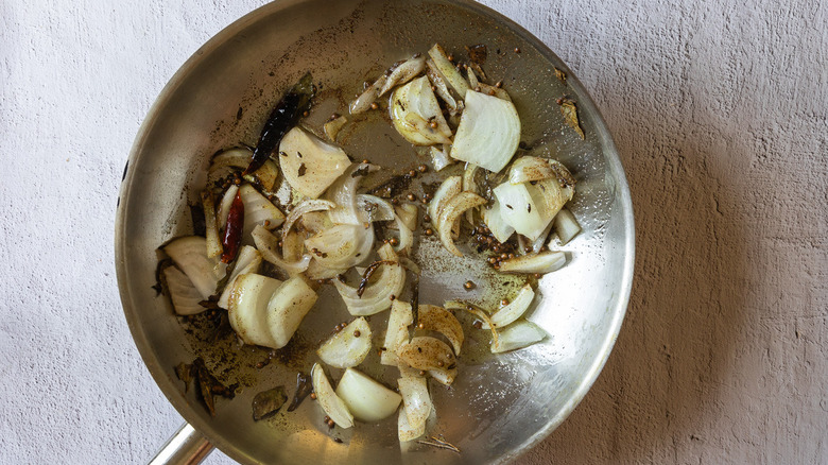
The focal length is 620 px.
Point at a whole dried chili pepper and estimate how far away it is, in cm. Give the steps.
Position in the image: (282, 120)
Edge pixels: (246, 173), (311, 76)
Size in pixels = √((311 − 246)² + (173 − 76)²) = 117 px
Physical size ≈ 5.9 cm
Depth = focal length × physical size / size in pixels = 620 × 5.9 / 117 = 31.3 cm
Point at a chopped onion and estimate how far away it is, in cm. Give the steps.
Position in the image: (486, 132)
Edge pixels: (483, 167), (490, 96)
Size in pixels = √((490 − 483)² + (167 − 96)²) = 71 px
Physical size ≈ 3.6 cm
Depth = focal length × physical size / size in pixels = 620 × 3.6 / 71 = 31.4 cm
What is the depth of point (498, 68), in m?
0.316
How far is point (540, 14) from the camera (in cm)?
32.3
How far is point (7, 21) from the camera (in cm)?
34.1
